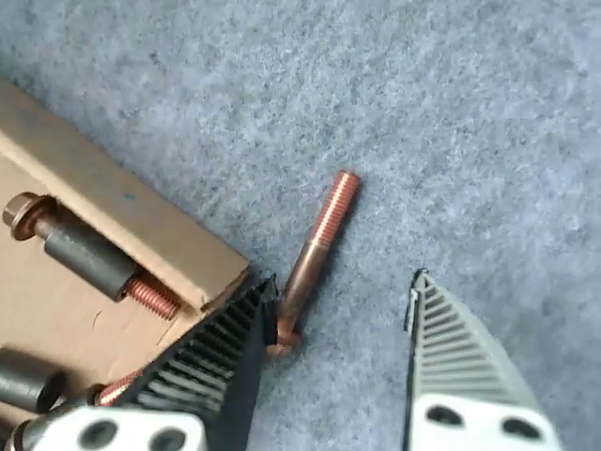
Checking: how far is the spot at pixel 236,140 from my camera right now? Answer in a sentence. Relative to the camera, the spot at pixel 236,140 sits at a depth of 16.5 cm.
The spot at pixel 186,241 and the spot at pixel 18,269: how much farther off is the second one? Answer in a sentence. The spot at pixel 18,269 is more remote from the camera than the spot at pixel 186,241 by 3.5 cm.
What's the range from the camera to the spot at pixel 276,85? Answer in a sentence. From the viewpoint of this photo, the spot at pixel 276,85 is 16.1 cm away.
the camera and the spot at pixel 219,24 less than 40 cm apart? Yes.
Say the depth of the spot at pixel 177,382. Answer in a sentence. Measured from the camera, the spot at pixel 177,382 is 8.7 cm away.
